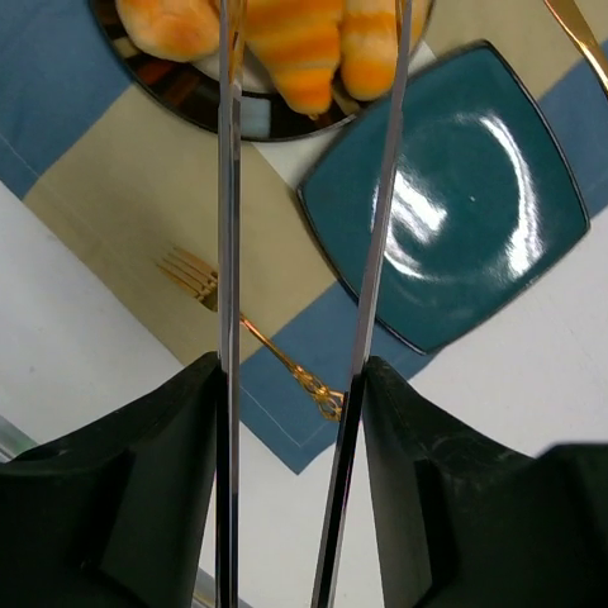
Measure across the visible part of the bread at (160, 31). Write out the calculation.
True span ≈ 5.4 cm
Endpoints: (127, 31), (219, 31)
Span in pixels = 219 − 127 = 92 px
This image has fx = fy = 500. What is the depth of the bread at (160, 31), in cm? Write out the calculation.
Depth = focal length × true span ÷ span in pixels = 500 × 5.4 ÷ 92 = 29.3 cm
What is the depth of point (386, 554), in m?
0.102
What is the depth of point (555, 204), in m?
0.375
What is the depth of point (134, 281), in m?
0.370
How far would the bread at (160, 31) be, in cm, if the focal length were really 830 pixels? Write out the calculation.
Depth = focal length × true span ÷ span in pixels = 830 × 5.4 ÷ 92 = 48.7 cm
